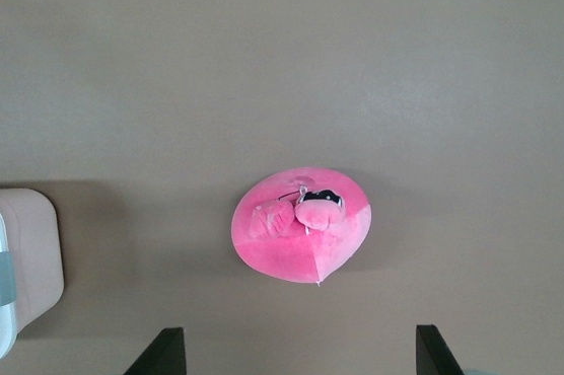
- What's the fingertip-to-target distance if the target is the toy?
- 0.290 m.
